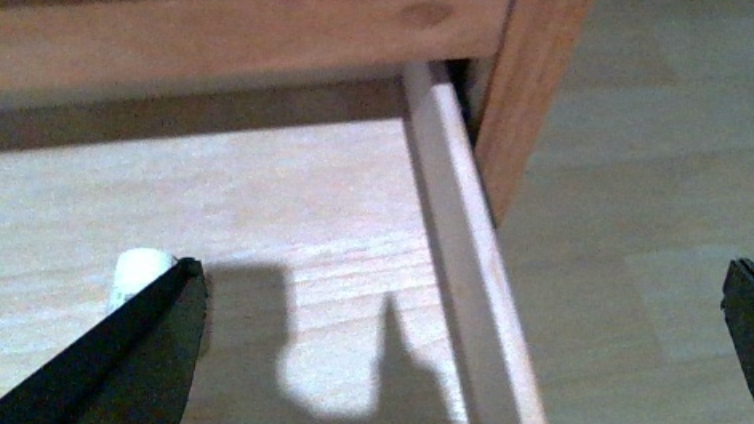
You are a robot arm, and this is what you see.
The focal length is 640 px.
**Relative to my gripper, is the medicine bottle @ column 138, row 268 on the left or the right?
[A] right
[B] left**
[B] left

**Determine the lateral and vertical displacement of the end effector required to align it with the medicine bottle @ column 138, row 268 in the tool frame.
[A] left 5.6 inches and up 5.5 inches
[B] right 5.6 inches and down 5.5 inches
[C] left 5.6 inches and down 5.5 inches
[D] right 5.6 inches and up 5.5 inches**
[C] left 5.6 inches and down 5.5 inches

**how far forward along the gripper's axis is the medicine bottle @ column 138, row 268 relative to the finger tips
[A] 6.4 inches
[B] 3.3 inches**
[A] 6.4 inches

